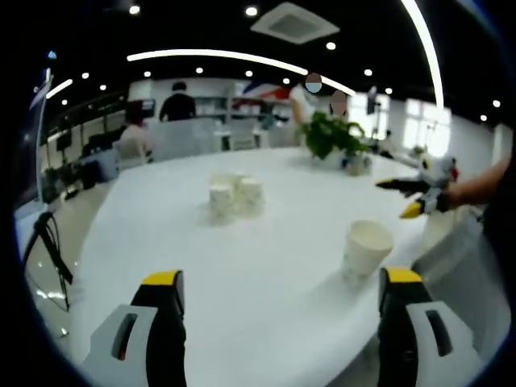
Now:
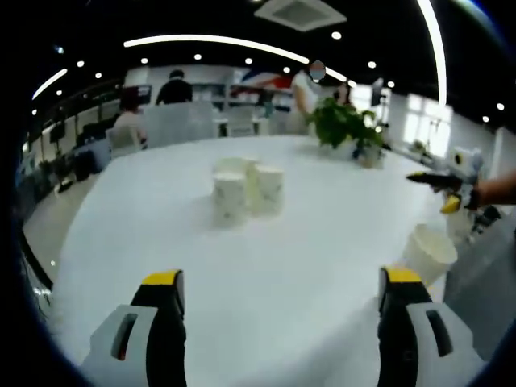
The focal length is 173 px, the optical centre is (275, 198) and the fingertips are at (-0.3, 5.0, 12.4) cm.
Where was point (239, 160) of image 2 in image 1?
[230, 175]
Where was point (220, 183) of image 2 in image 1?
[213, 193]
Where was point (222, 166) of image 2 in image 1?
[217, 180]
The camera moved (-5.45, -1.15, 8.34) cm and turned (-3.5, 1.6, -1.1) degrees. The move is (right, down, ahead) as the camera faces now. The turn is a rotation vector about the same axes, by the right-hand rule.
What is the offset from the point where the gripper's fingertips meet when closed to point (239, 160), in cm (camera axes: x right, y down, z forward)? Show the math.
In image 1: (230, 175)
Lens distortion: too large to triangulate
Depth by eye ≈ 34.0 cm
Right of the camera ≈ -7.2 cm
Down from the camera ≈ -7.6 cm
Offset = (right, down, depth) - fingertips = (-7.2, -7.6, 34.0) - (-0.3, 5.0, 12.4) = (-6.9, -12.6, 21.6) cm
Between the fingers? no
